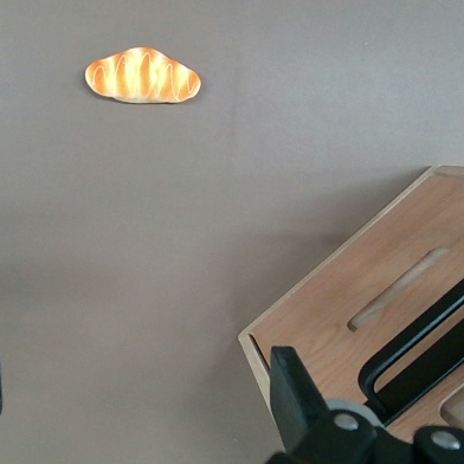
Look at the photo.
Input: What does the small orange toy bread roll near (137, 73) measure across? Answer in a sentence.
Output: To fit around the small orange toy bread roll near (137, 73), the fingers should spread 6.2 cm.
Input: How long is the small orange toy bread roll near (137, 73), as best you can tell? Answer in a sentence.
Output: The longest visible dimension of the small orange toy bread roll near (137, 73) is 12.9 cm.
